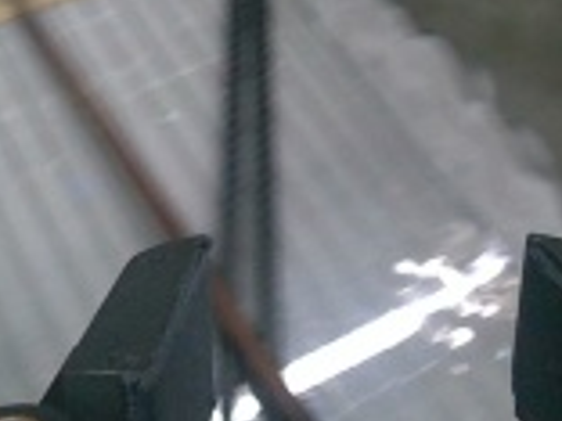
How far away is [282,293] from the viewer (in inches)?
7.72

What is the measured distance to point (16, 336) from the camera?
187mm

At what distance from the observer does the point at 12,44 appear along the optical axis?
0.777 feet

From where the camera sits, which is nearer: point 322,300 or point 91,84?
point 322,300

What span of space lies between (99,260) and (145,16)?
0.087 meters

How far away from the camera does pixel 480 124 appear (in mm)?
196

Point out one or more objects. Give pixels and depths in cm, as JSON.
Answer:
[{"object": "brown chopstick", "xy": [106, 124], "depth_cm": 22.2}]

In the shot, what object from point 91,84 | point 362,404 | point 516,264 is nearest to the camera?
point 362,404

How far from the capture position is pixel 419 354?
189 millimetres

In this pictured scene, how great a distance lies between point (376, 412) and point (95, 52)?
0.134 metres

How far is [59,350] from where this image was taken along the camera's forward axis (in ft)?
0.608

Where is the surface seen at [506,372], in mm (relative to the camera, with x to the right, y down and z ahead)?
(55, 40, 188)

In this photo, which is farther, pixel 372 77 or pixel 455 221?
pixel 372 77

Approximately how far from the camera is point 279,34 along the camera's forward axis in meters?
0.244

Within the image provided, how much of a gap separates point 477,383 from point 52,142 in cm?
13.0

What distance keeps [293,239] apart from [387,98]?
0.054 metres

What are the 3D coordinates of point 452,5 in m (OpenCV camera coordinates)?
(0.041, -0.049, 0.188)

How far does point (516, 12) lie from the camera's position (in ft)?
0.551
